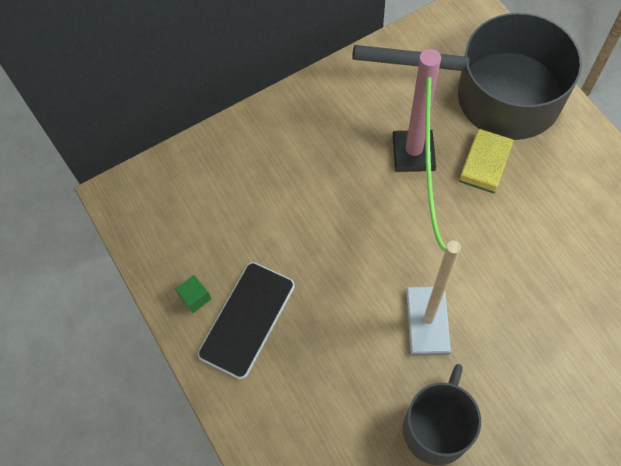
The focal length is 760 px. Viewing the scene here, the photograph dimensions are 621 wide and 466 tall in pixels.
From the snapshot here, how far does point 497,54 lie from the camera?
124.1cm

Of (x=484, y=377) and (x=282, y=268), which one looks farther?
(x=282, y=268)

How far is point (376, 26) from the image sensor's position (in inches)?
69.97

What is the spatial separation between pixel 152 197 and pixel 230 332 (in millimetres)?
251

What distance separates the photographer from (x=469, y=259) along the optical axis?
3.613 ft

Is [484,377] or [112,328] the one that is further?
[112,328]

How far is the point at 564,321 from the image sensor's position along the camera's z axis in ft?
3.474

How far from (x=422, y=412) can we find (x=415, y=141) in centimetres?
38.8

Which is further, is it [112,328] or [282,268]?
[112,328]

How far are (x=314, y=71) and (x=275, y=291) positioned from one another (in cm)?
38.7

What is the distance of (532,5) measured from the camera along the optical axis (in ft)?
7.488

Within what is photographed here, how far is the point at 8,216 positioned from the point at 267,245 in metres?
1.195

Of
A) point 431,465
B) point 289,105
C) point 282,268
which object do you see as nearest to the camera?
point 431,465

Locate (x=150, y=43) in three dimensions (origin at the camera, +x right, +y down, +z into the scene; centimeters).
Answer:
(-29.7, -35.2, 141.5)

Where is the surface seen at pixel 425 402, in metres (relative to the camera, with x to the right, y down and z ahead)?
(0.153, 0.226, 1.015)

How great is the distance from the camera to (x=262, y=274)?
1.093 metres

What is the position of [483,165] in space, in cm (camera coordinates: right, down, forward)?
(25.7, -10.1, 113.5)

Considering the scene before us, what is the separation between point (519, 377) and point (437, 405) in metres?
0.119

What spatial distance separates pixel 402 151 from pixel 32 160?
4.356 feet

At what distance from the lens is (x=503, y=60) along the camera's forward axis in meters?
1.235

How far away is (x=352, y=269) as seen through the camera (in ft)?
3.612

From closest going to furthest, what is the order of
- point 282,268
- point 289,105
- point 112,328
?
point 282,268 → point 289,105 → point 112,328

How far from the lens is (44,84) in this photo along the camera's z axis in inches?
53.34
